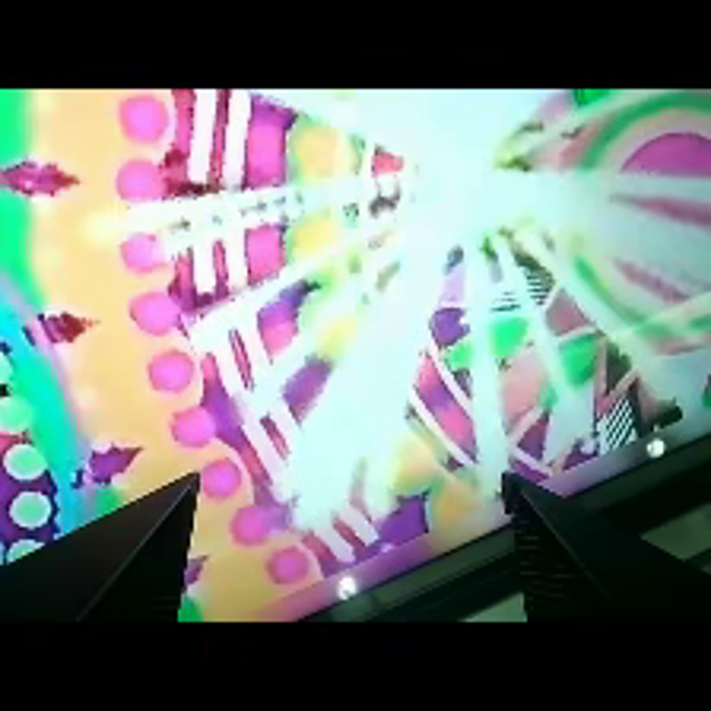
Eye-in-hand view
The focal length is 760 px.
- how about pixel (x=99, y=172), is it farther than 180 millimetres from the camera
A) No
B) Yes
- B
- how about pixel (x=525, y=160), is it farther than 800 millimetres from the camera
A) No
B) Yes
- A
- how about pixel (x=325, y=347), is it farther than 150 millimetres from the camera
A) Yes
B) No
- A
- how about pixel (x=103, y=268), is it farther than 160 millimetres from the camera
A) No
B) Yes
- B
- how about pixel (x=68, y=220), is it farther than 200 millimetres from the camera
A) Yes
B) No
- A
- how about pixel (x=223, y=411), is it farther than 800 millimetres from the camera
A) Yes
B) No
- B
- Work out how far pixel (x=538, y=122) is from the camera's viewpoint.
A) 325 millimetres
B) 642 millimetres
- A
